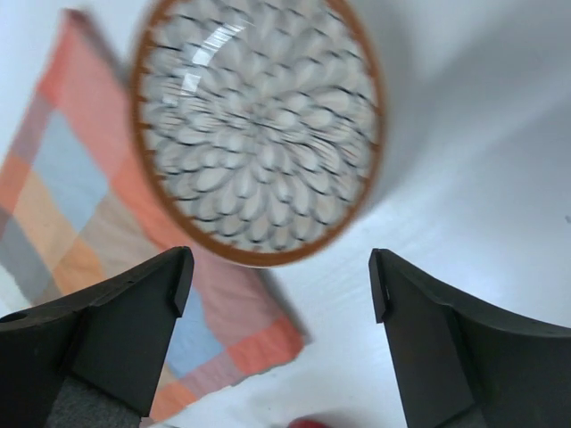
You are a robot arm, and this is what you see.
Any idea how far the plate at (x=259, y=125) is from point (x=106, y=177) (centimeters)? Digits only.

19.2

Given point (x=106, y=177) and the plate at (x=259, y=125), return the one farther from the camera.

point (x=106, y=177)

Between point (x=363, y=139) and point (x=401, y=292), what's closest to the camera?

point (x=401, y=292)

Estimate depth: point (x=180, y=155). [centimeters] Digits only.

29.1

